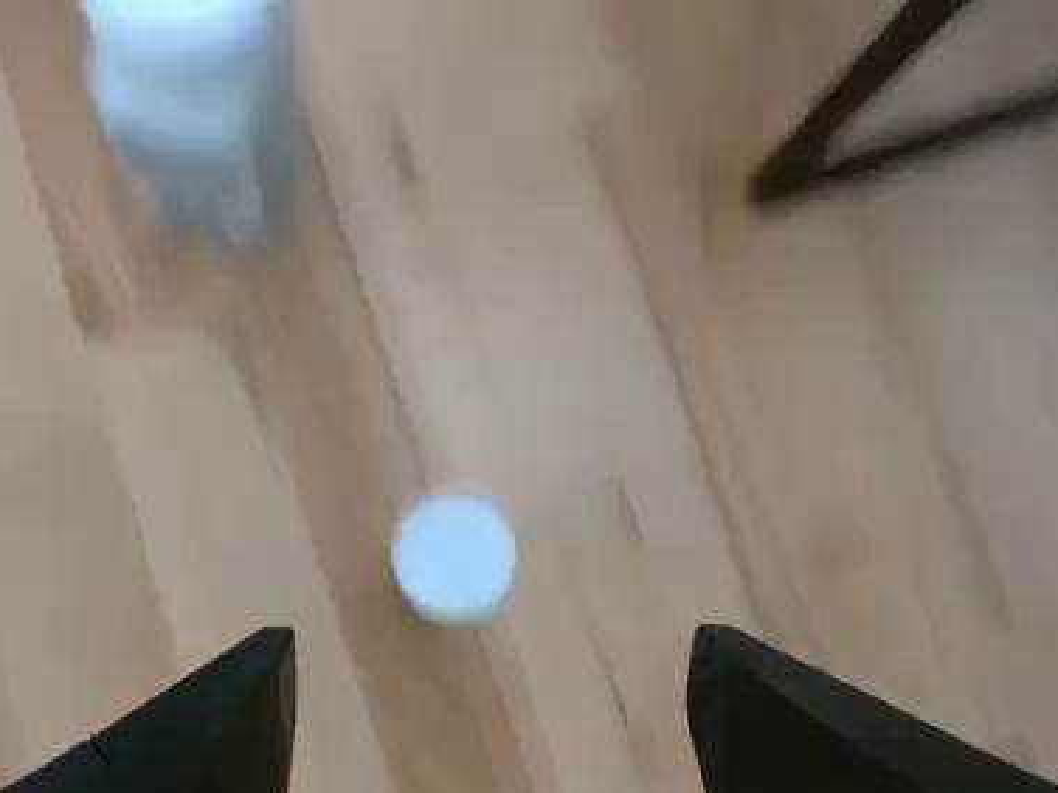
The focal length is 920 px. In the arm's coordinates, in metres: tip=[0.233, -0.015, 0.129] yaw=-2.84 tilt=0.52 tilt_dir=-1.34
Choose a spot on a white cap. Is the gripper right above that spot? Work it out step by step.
White cap: at (454, 538)
Where the gripper would land: (433, 665)
Offset right in the image: about 0.001 m
Offset up in the image: about 0.027 m
Image right, in the arm's axes = (cos(yaw), sin(yaw)) = (cos(-2.84), sin(-2.84)) = (-0.955, -0.297)
Image up, in the arm's axes = (-sin(yaw), cos(yaw)) = (0.297, -0.955)
Move = offset right * image right + offset up * image up = 0.001 * (-0.955, -0.297) + 0.027 * (0.297, -0.955) = (0.007, -0.026) m
Target = tip + move = (0.233, -0.015) + (0.007, -0.026) = (0.240, -0.041) m
Length of the move = sqrt(0.007^2 + (-0.026)^2) = 0.027 m
Lined up (within 0.02 m)? 0.027 >= 0.02, so no
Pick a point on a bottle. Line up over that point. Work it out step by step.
Bottle: at (192, 94)
Where the gripper would land: (433, 665)
Offset right in the image: about -0.054 m
Offset up in the image: about 0.117 m
Image right, in the arm's axes = (cos(yaw), sin(yaw)) = (cos(-2.84), sin(-2.84)) = (-0.955, -0.297)
Image up, in the arm's axes = (-sin(yaw), cos(yaw)) = (0.297, -0.955)
Move = offset right * image right + offset up * image up = -0.054 * (-0.955, -0.297) + 0.117 * (0.297, -0.955) = (0.086, -0.096) m
Target = tip + move = (0.233, -0.015) + (0.086, -0.096) = (0.319, -0.111) m
Length of the move = sqrt(0.086^2 + (-0.096)^2) = 0.129 m
Lined up already (within 0.02 m)? 0.129 >= 0.02, so no
